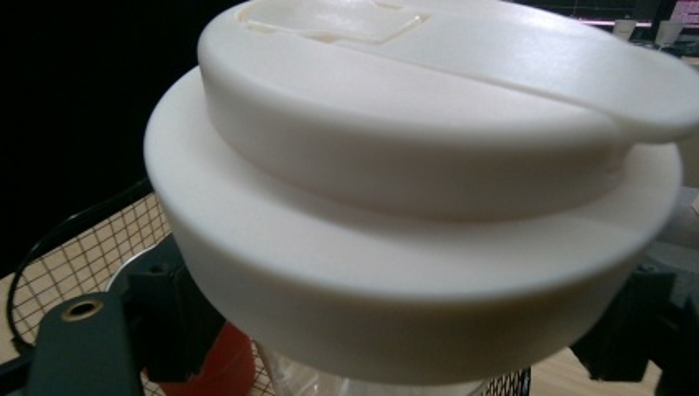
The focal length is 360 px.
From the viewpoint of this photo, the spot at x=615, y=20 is 165.6 centimetres away.
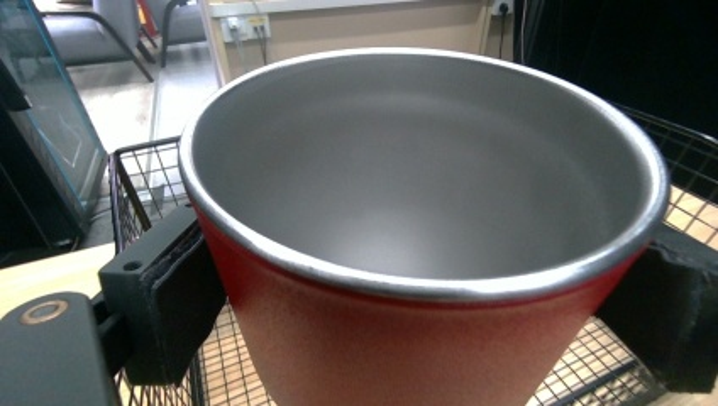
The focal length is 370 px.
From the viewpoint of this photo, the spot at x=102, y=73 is 279.4 centimetres away.
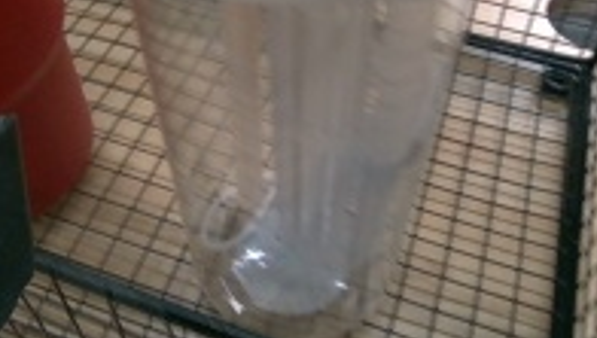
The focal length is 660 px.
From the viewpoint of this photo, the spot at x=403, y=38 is 11.3 centimetres away.
